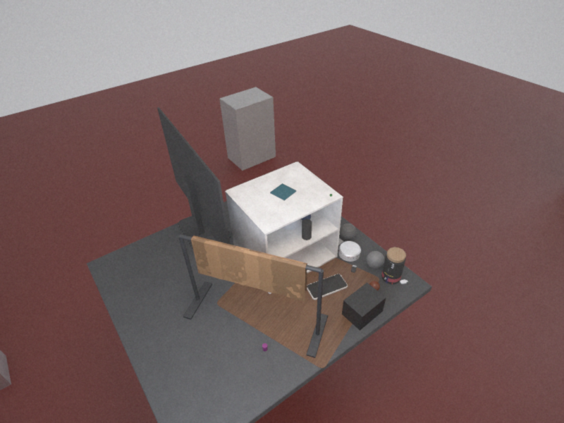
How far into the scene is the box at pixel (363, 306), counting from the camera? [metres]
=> 1.27m
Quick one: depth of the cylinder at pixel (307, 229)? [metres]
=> 1.36m
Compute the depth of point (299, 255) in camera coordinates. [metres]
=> 1.54m
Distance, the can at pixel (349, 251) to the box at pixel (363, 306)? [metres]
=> 0.29m
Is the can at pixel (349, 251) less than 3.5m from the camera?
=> yes
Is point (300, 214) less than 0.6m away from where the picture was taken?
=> no
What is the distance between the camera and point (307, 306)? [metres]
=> 1.37m
